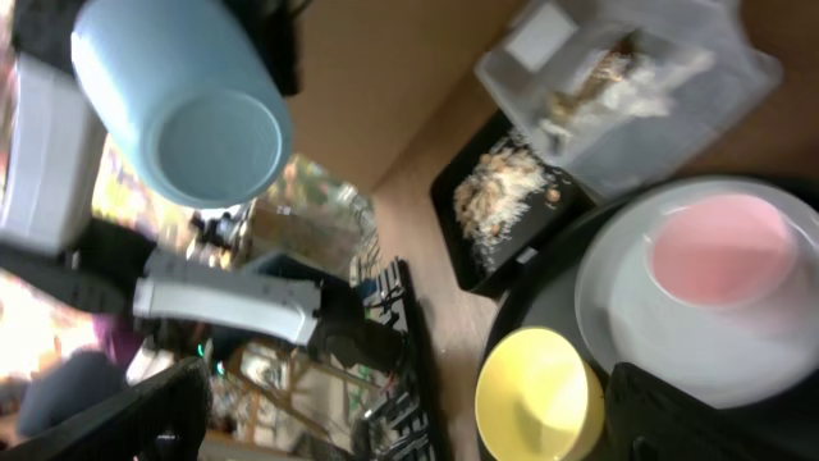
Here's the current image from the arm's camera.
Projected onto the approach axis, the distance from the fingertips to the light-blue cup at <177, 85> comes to 0.097 meters.
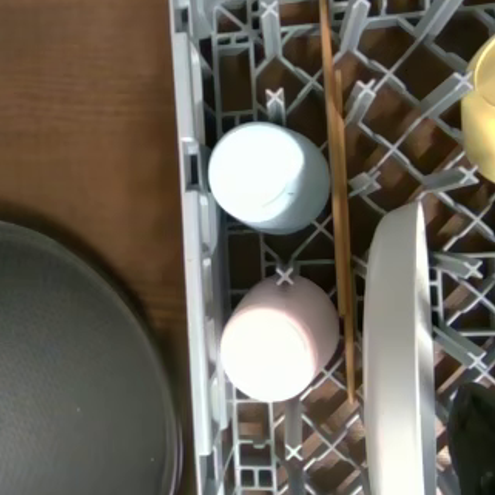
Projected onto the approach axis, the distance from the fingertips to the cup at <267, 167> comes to 0.204 meters.
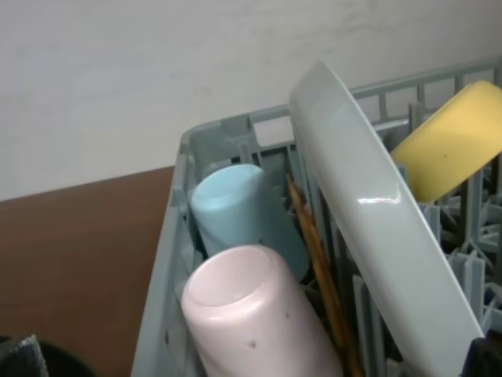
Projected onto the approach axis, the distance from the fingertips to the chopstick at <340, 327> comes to 0.147 meters.
